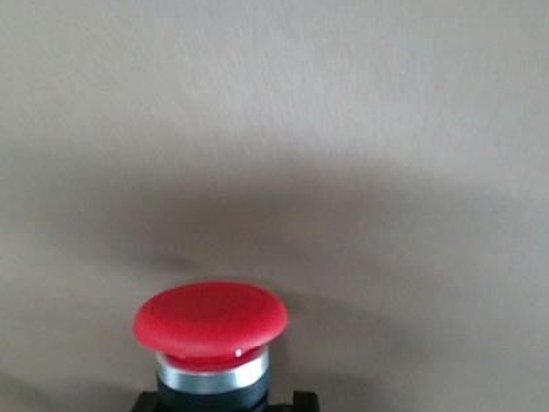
width across the red button: 3.8 cm
